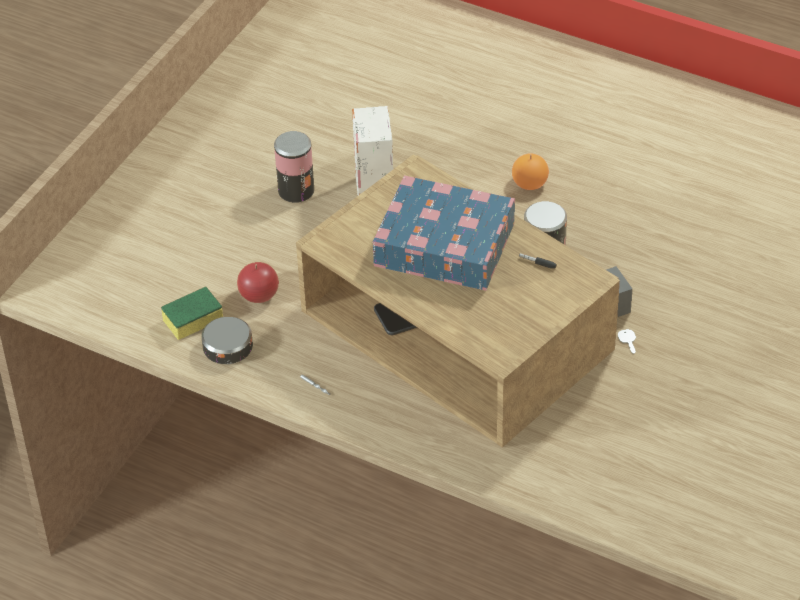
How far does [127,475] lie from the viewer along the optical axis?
444.7cm

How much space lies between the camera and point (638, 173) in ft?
13.065

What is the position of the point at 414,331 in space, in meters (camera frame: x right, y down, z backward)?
(0.025, 0.053, -3.709)

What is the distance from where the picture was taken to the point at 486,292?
3554 mm

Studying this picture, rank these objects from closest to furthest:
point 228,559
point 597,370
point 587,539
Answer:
1. point 587,539
2. point 597,370
3. point 228,559

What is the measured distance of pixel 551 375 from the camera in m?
3.548

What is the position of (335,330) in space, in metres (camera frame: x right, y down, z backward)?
(-0.109, 0.052, -3.719)

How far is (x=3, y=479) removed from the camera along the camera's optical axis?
14.592 ft

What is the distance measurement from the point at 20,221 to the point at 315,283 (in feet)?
1.719

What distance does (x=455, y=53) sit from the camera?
4.228m

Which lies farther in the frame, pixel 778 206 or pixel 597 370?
pixel 778 206

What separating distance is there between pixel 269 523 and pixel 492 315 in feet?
3.344

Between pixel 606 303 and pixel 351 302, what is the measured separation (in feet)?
1.511

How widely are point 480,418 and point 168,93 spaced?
0.970 metres

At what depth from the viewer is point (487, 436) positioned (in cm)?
355.8

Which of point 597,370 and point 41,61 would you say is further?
point 41,61

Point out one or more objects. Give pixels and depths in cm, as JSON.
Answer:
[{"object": "sponge", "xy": [191, 312], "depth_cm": 372.1}, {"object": "box", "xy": [444, 232], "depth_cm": 356.8}]

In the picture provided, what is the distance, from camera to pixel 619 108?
4.106 metres
